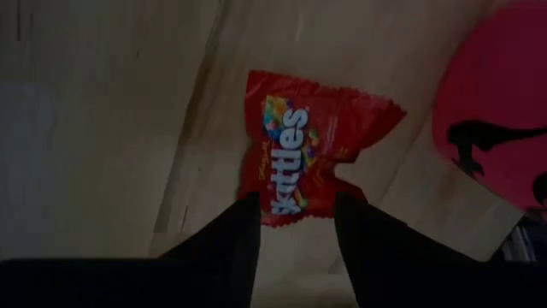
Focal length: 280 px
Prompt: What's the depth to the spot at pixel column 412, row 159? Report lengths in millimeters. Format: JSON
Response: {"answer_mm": 190}

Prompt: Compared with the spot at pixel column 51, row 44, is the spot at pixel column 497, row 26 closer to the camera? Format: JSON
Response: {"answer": false}

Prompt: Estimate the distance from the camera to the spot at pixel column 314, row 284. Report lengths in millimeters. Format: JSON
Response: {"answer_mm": 213}

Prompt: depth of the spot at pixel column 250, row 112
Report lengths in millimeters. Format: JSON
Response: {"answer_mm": 126}

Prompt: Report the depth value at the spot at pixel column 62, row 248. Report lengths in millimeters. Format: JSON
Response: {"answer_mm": 129}

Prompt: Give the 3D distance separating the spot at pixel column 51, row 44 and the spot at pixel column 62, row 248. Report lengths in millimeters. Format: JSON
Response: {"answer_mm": 91}

